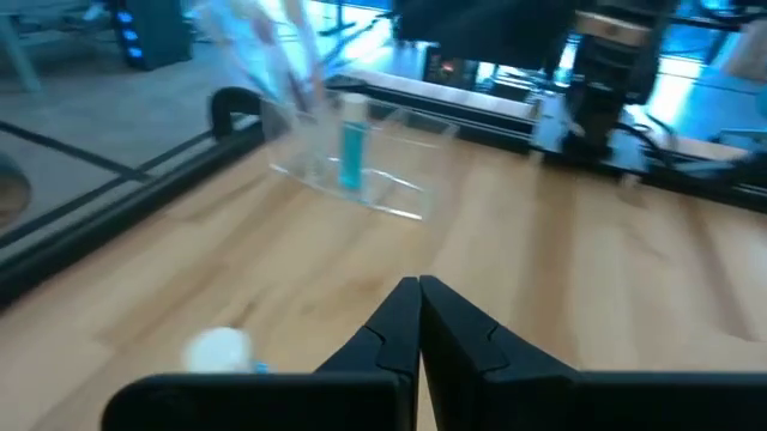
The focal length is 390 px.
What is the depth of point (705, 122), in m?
2.796
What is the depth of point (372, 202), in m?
0.387
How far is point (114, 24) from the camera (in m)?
2.806
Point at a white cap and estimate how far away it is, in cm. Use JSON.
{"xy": [219, 351], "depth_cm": 14.9}
